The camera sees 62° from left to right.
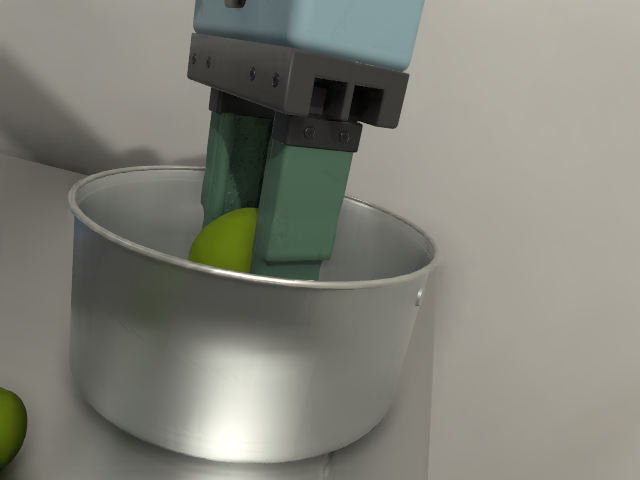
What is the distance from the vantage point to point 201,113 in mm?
501

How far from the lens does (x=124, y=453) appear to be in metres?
0.183

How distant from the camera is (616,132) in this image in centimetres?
42.7

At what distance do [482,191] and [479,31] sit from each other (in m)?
0.131

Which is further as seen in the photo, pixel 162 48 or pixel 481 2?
pixel 162 48

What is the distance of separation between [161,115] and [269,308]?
395 millimetres

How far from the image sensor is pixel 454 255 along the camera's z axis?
0.481 m

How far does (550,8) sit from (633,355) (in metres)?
0.302

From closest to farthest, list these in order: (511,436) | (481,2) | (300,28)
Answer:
(300,28) → (481,2) → (511,436)

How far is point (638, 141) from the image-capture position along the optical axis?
0.425 m

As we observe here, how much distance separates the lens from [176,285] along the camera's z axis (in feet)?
0.546

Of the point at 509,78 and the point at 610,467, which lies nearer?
the point at 509,78

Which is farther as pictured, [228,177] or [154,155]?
[154,155]

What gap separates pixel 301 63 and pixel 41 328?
176mm

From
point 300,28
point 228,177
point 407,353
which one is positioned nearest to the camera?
point 300,28

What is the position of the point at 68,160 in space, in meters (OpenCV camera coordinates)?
(-0.257, -0.081, 0.545)

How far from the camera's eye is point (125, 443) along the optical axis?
0.616 feet

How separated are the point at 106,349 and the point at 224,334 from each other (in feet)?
0.157

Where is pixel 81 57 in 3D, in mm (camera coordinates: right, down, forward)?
(-230, -176, 513)

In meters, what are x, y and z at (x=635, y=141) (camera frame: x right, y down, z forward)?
(0.252, -0.079, 0.425)

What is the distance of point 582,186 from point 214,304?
379 mm

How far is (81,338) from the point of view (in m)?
0.198

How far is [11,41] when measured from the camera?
52.6 cm
